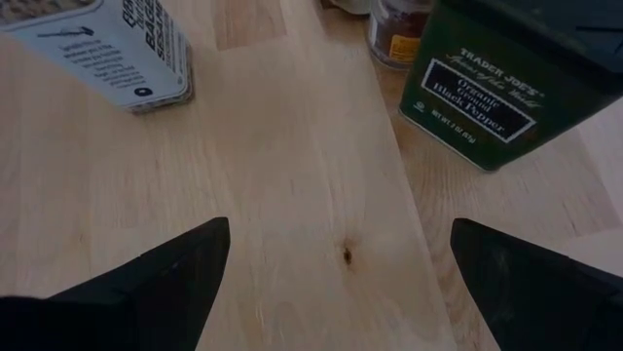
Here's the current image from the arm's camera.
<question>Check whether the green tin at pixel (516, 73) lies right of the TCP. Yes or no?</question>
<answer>yes</answer>
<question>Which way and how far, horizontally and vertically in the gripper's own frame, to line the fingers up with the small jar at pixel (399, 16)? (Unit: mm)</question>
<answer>27 mm right; 75 mm up</answer>
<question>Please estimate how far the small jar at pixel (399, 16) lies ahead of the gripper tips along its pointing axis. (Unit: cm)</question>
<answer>5.7 cm</answer>
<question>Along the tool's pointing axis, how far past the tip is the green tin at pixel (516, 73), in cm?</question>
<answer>0.6 cm</answer>
